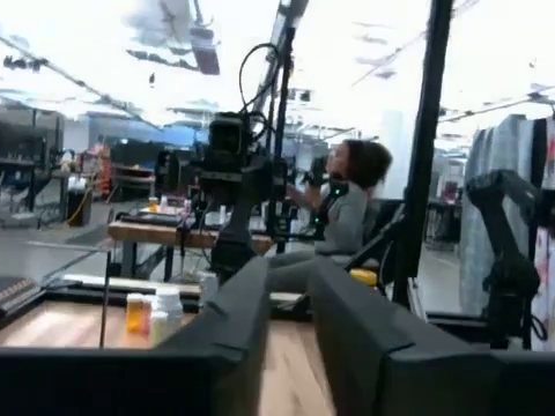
In this photo, does the surface at [295, 327] lie less than 140 centimeters from the point the shot was taken from?

Yes

Verify: the surface at [417, 225] has smaller depth from the camera than the surface at [369, 378].

No

what depth is the surface at [200, 94] at
Measure in centimeters.

511.0 centimeters

